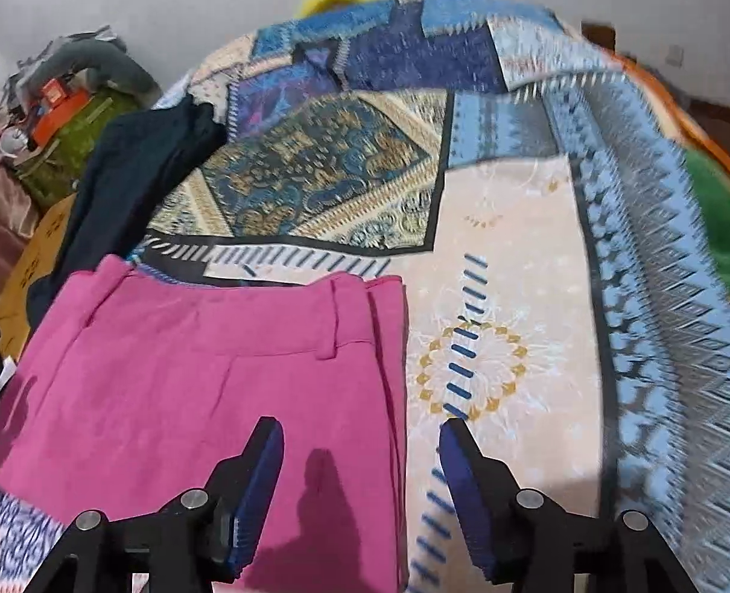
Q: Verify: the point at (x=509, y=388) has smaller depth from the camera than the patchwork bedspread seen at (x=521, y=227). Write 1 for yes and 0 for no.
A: 1
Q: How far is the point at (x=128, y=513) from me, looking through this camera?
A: roughly 5 in
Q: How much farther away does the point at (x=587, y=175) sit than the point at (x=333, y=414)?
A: roughly 2 in
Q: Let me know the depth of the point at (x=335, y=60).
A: roughly 17 in
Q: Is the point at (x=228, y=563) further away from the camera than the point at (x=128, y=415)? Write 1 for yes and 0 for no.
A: 0
